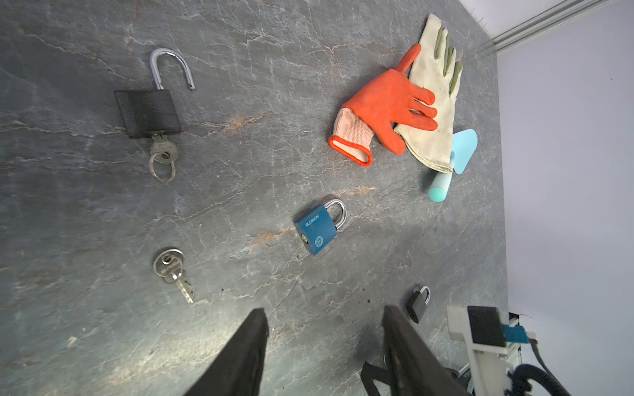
Which has less clearance from the photo's bottom edge, the orange glove located at (384,101) or the larger key located at (168,263)? Answer: the larger key
A scan reads the image's pixels row by row starting from the bottom. Which does it reach first, the larger key located at (168,263) or the orange glove located at (384,101)? Answer: the larger key
Counting pixel columns from the left edge, does the cream glove located at (437,70) sit in a lower-numbered column than the larger key located at (168,263)? Answer: no
Suppose the blue padlock and the cream glove located at (437,70) switched positions. On which side of the blue padlock would the cream glove located at (437,70) then be, left or right? Answer: left
Along the camera's left-right direction, which way would the larger key located at (168,263) have to move to get farther from the orange glove located at (384,101): left or right? Answer: left
